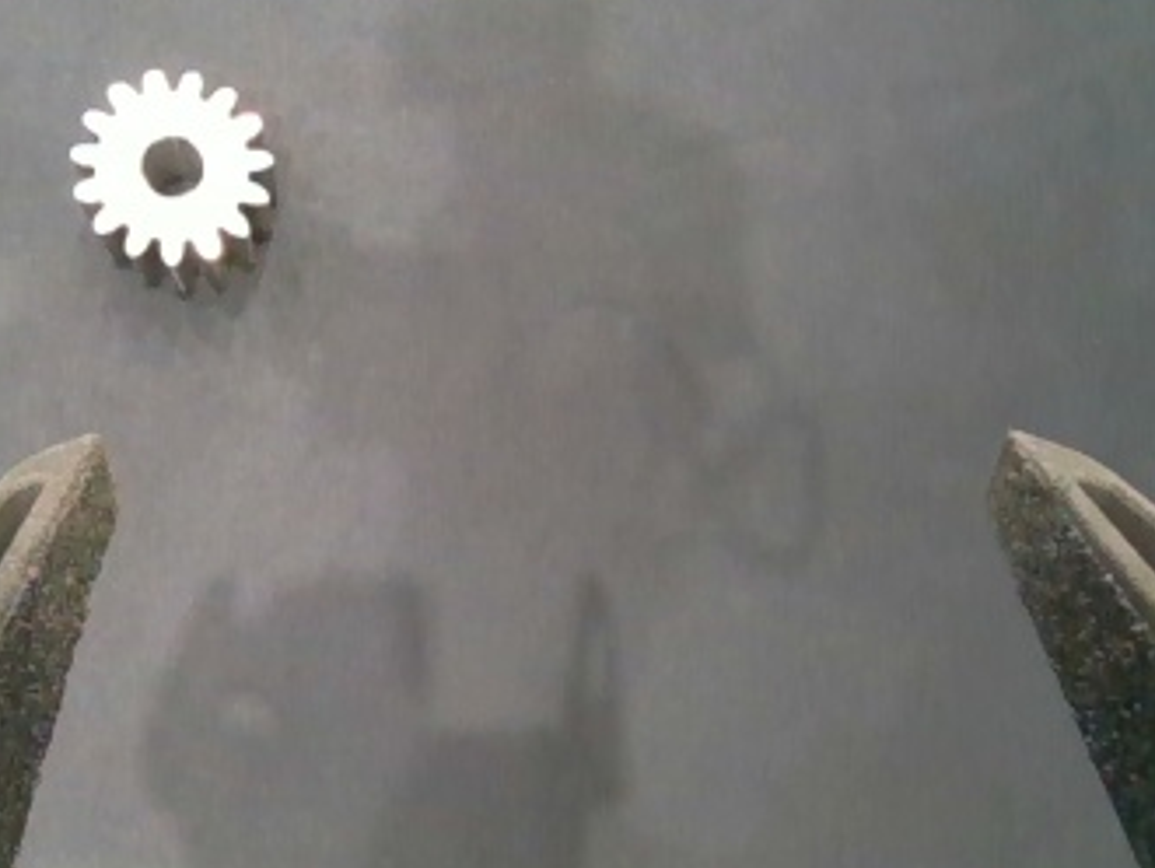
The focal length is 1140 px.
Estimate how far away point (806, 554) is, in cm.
33.5
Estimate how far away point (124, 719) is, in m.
0.311
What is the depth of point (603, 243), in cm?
33.1
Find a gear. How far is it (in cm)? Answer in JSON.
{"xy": [176, 169], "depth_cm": 30.2}
